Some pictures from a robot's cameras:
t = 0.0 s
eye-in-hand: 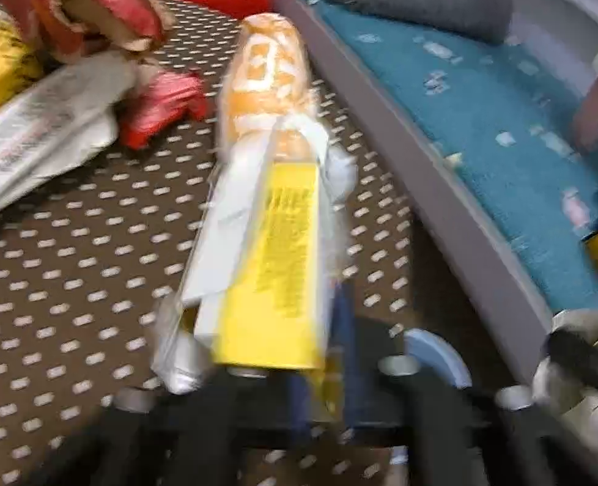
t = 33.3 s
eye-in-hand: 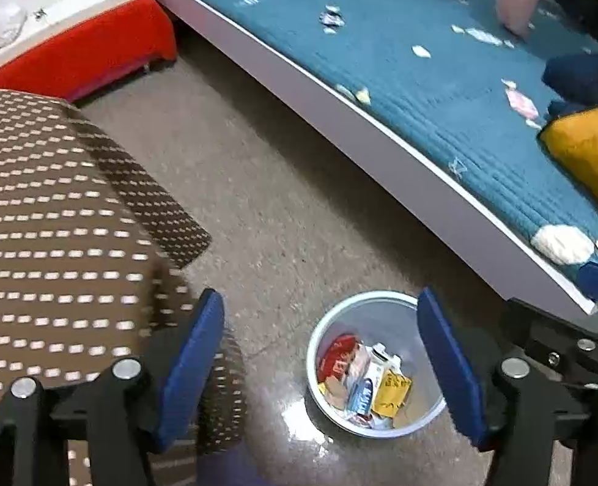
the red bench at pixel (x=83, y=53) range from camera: 108 centimetres.
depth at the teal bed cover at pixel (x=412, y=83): 66 centimetres.
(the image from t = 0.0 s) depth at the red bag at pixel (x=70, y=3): 9 centimetres.
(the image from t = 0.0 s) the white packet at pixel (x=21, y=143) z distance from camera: 12 centimetres.
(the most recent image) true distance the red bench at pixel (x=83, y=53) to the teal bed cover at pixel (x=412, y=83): 116 centimetres.
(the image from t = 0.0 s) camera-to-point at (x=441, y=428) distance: 6 centimetres.
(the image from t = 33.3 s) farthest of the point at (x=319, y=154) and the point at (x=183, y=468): The point at (x=319, y=154).
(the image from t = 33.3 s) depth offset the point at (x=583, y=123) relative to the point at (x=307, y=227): -53 centimetres.
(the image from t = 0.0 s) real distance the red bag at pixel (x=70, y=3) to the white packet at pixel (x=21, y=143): 6 centimetres.
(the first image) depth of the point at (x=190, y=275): 10 centimetres.
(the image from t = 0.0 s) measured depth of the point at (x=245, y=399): 7 centimetres.
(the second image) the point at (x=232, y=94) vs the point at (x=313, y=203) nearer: The point at (x=313, y=203).
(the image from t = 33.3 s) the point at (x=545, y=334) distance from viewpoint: 11 centimetres.
